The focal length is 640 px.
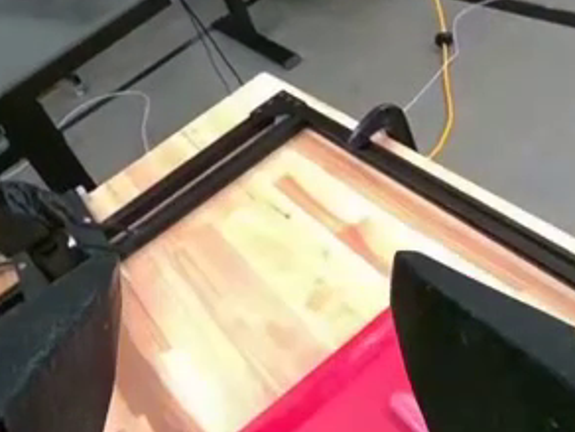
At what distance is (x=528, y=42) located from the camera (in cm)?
239.2

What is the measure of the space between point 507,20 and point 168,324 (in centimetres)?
223.8

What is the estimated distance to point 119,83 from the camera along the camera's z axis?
3354 millimetres

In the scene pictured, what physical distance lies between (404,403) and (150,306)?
32.1cm

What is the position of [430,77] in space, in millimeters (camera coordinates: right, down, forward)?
(525, -520, 2454)

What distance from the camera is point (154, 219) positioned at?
2.745 feet

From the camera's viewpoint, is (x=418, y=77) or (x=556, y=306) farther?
(x=418, y=77)

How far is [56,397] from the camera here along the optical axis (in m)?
0.07

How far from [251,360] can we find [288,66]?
239.4cm

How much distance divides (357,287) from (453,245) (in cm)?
10.2

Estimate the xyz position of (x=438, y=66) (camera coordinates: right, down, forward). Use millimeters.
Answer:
(561, -571, 2483)

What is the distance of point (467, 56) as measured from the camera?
245.4cm

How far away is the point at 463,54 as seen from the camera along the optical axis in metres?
2.48

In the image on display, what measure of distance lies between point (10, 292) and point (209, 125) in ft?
1.25

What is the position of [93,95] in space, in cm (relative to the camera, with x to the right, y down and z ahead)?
(-106.1, -65.5, 335.8)

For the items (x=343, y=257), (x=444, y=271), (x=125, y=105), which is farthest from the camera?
(x=125, y=105)

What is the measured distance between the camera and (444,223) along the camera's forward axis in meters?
0.68

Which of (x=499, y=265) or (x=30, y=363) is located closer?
(x=30, y=363)

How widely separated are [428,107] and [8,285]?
178.4cm

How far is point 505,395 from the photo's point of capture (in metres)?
0.08

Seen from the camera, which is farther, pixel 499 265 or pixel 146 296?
pixel 146 296

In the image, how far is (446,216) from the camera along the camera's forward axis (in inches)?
27.09

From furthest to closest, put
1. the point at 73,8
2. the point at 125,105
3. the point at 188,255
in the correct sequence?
the point at 125,105
the point at 73,8
the point at 188,255
